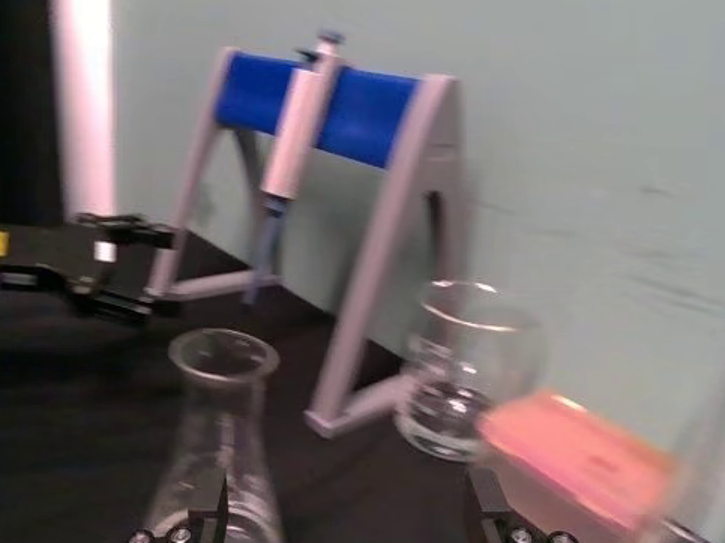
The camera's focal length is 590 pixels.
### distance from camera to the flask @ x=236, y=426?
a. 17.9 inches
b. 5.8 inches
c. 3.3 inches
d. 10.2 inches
d.

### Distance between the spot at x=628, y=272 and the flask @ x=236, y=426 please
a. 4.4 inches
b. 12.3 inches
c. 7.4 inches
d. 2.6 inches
b.

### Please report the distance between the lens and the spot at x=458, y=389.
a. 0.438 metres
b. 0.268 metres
a.

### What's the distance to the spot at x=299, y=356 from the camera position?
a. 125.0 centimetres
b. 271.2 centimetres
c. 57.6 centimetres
c.

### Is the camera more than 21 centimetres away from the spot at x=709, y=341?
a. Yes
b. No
a.

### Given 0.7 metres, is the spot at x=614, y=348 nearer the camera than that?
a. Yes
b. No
a.

